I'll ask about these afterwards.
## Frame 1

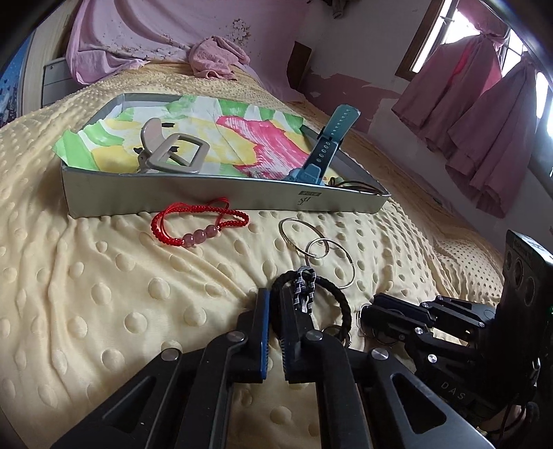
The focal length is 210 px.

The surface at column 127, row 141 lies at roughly 165 millimeters from the camera.
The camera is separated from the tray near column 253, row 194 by 147 millimeters.
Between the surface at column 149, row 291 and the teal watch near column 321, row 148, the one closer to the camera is the surface at column 149, row 291.
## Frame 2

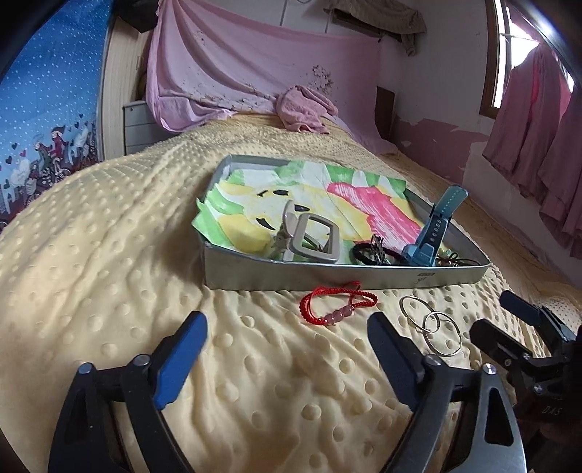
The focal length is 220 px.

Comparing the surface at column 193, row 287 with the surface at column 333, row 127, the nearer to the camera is the surface at column 193, row 287.
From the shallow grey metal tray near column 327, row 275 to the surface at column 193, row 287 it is 91 millimeters.
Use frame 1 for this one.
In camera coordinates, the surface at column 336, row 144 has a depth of 188 millimeters.
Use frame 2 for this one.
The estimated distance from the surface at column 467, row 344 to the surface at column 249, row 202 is 276 millimeters.
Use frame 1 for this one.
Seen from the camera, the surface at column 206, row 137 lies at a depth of 236 millimeters.
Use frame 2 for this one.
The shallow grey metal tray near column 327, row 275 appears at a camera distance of 149 millimeters.
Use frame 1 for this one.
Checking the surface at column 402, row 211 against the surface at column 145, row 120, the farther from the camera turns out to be the surface at column 402, row 211.
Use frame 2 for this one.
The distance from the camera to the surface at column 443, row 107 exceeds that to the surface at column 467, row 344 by 811 millimeters.
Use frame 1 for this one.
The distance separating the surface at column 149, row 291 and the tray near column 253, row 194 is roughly 94 millimeters.
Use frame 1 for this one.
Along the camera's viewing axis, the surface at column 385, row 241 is 217 millimeters out.
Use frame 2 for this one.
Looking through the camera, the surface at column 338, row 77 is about 1238 millimeters away.
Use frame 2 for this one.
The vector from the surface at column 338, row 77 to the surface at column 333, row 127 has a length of 645 millimeters.
